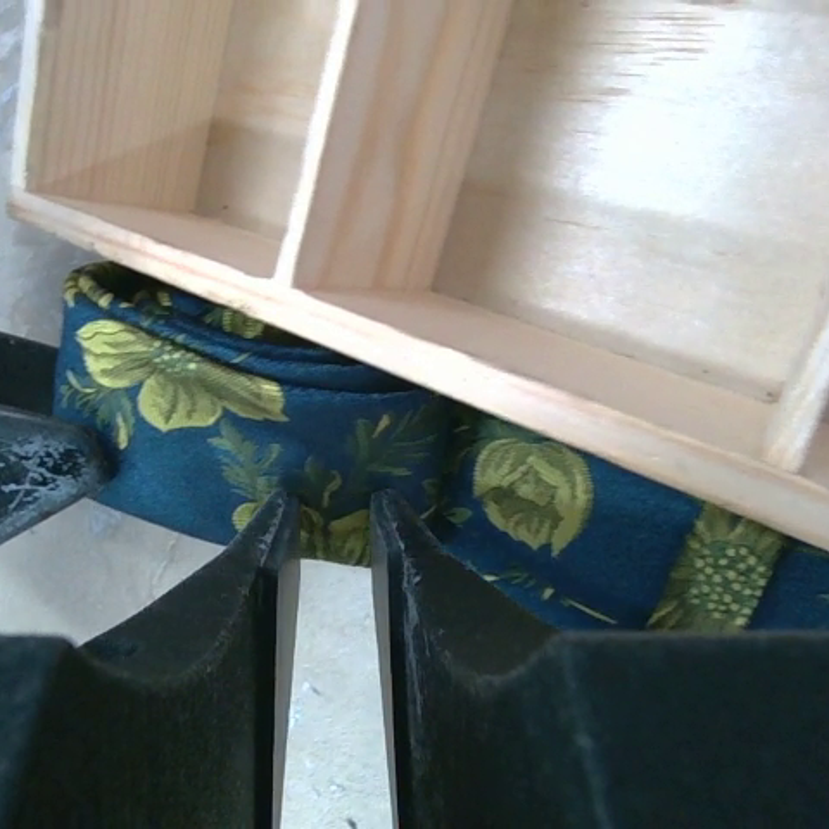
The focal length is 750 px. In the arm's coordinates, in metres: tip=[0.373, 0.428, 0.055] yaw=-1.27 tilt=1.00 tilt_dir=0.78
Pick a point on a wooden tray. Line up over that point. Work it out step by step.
Wooden tray: at (594, 206)
Going straight down, the gripper lands at: (334, 503)
Offset right in the image ≈ 0.042 m
Offset up in the image ≈ 0.058 m
Image right, in the arm's axes = (cos(yaw), sin(yaw)) = (cos(-1.27), sin(-1.27)) = (0.296, -0.955)
Image up, in the arm's axes = (-sin(yaw), cos(yaw)) = (0.955, 0.296)
Move = offset right * image right + offset up * image up = 0.042 * (0.296, -0.955) + 0.058 * (0.955, 0.296) = (0.068, -0.023) m
Target = tip + move = (0.373, 0.428) + (0.068, -0.023) = (0.441, 0.405) m
Distance to move = sqrt(0.068^2 + (-0.023)^2) = 0.072 m
Lined up to begin with (within 0.02 m)? 0.072 >= 0.02, so no
